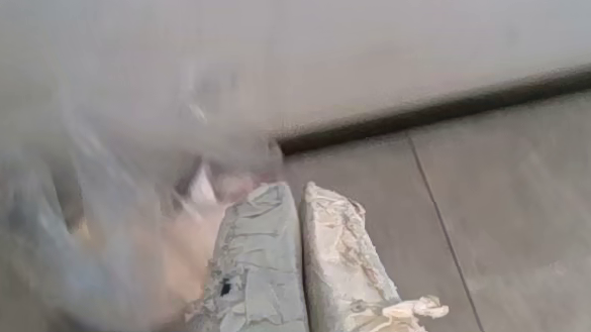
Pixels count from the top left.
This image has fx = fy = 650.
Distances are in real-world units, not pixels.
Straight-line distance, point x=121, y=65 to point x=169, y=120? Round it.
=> 11 cm
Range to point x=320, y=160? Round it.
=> 85 cm
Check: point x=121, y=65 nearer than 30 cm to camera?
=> no
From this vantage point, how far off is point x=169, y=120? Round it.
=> 72 cm
